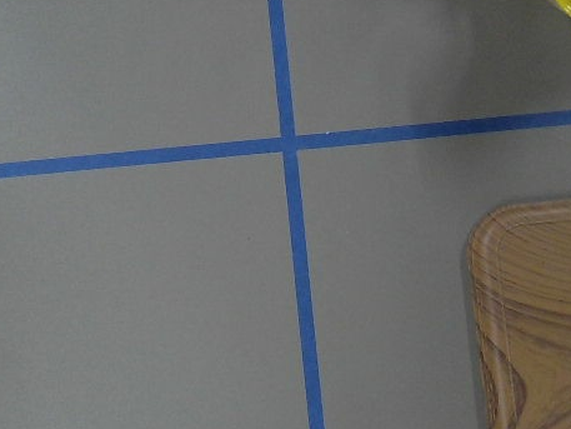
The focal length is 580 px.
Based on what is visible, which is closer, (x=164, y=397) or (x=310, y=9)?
(x=164, y=397)

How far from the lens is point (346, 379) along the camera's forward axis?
1.249 ft

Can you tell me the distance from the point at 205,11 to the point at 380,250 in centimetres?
19.9

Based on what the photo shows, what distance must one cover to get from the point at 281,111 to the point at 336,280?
0.391 feet

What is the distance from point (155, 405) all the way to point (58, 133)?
19.2cm

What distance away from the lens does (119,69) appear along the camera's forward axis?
0.391 meters

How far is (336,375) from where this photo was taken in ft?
1.249

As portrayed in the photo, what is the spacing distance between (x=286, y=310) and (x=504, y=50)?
0.751 ft

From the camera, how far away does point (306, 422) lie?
1.236 ft

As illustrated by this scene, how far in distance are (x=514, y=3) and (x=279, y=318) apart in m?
0.266

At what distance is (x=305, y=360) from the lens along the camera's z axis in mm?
380

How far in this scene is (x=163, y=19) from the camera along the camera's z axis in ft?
1.299

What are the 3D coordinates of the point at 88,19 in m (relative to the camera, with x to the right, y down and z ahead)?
(-0.133, -0.131, 0.394)

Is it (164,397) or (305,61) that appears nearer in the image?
(164,397)

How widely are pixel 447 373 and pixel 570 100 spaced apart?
201 millimetres

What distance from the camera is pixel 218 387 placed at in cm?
37.6

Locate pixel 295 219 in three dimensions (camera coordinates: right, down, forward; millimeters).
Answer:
(7, 3, 389)

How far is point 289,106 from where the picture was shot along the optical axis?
15.54 inches

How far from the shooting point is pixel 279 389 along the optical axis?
1.238ft

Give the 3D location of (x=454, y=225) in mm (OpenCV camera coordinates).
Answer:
(113, 8, 392)
